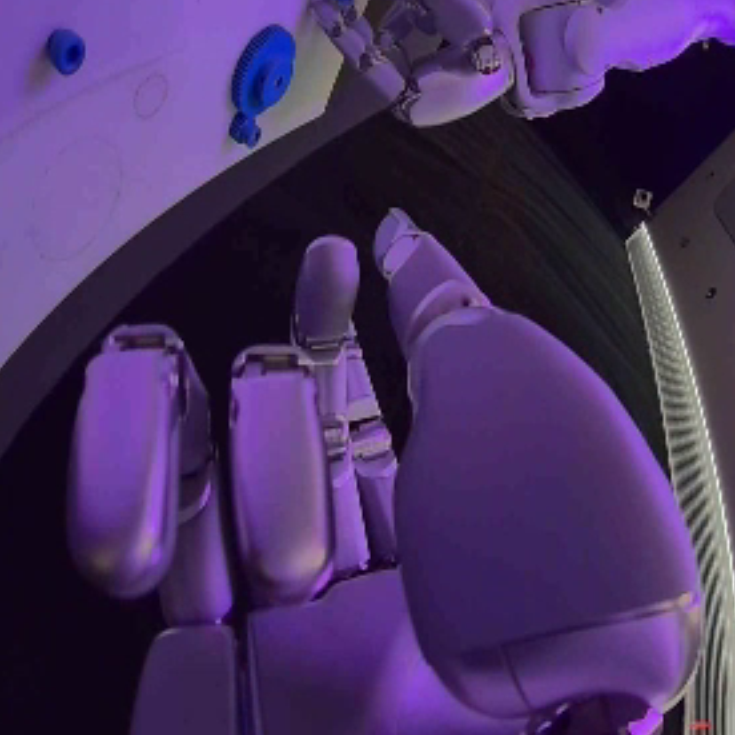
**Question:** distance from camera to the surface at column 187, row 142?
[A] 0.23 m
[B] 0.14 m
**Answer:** [A] 0.23 m

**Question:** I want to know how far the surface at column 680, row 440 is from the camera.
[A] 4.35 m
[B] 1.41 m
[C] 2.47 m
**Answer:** [B] 1.41 m

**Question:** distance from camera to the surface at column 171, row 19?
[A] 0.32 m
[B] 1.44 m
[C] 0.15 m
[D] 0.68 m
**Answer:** [C] 0.15 m

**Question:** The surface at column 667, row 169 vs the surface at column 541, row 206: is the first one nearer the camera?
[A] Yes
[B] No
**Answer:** [B] No

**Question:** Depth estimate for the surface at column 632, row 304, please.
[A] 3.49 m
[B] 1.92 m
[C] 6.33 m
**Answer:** [B] 1.92 m

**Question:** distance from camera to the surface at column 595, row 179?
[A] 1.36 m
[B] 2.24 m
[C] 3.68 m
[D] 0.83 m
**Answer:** [B] 2.24 m

